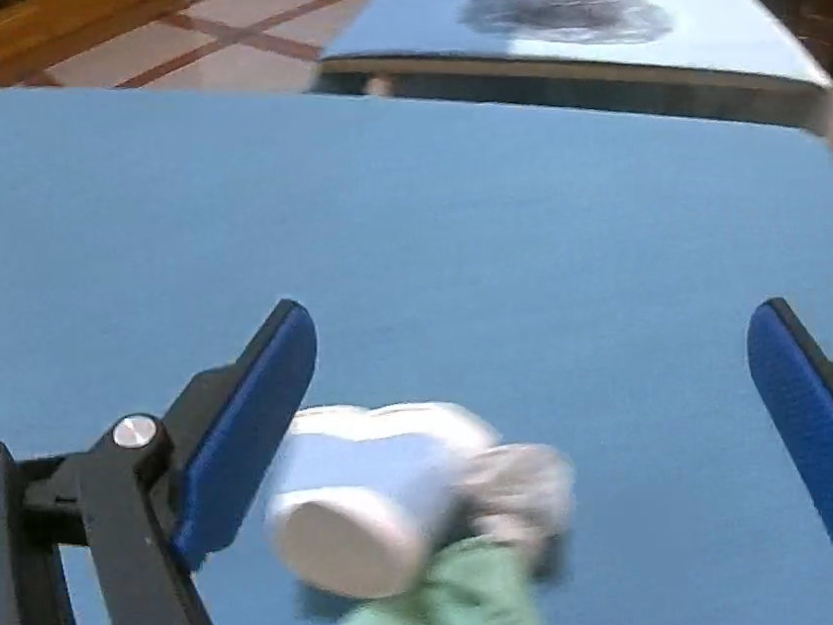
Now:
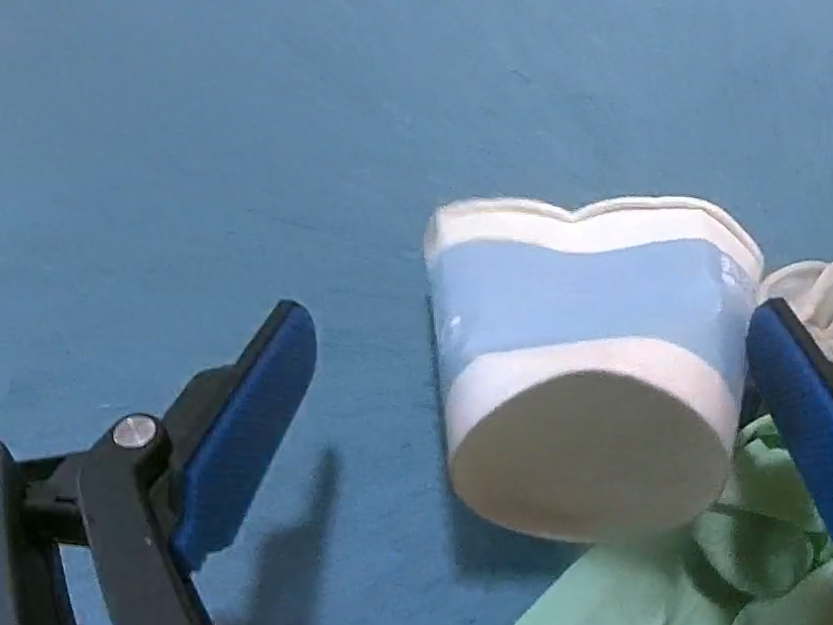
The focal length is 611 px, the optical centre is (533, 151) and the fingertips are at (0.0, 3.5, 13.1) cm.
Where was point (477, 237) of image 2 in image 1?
[304, 431]
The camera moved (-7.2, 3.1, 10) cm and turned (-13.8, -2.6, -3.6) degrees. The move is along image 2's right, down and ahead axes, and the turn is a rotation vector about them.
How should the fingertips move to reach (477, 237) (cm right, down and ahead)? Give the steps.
Match in image 1: (304, 431)
Lens distortion: too large to triangulate
Estimated depth ≈ 13.7 cm
Right of the camera = (x − centre x) × depth / focal length = (477 − 533) × 13.7 / 611 = -1.3 cm
Down from the camera = (y − centre y) × depth / focal length = (237 − 151) × 13.7 / 611 = 1.9 cm
Offset = (right, down, depth) − fingertips = (-1.3, 1.9, 13.7) − (0.0, 3.5, 13.1) = (-1.3, -1.6, 0.6) cm
Between the fingers? maybe
